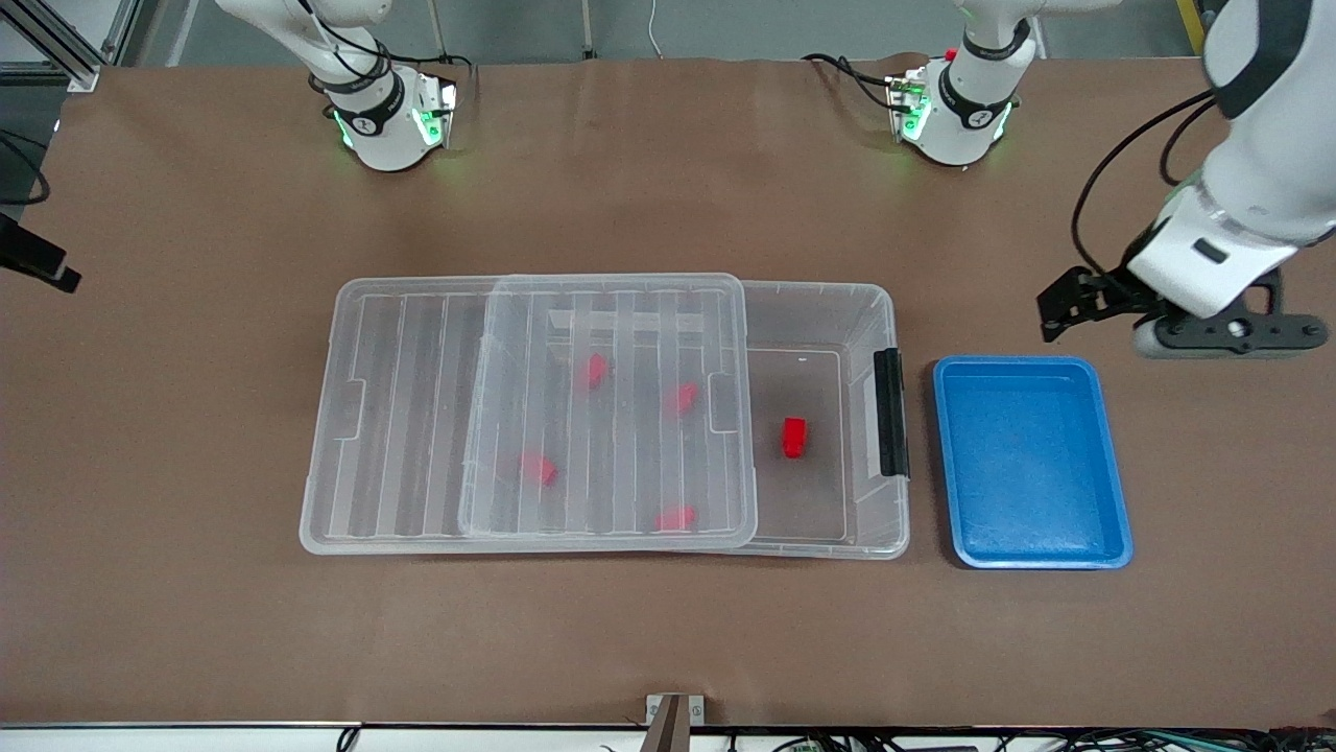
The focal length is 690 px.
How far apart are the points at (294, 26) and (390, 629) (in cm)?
89.7
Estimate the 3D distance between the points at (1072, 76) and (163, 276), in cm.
175.8
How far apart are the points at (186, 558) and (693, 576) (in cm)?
77.7
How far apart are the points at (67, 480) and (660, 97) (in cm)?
120.3
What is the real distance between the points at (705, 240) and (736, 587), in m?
0.60
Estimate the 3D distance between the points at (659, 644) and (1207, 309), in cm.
78.7
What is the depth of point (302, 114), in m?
1.35
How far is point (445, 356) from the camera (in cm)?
95.6
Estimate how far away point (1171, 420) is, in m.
1.11
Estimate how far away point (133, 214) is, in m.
1.27
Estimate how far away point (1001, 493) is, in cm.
106.3
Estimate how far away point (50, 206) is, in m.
1.28
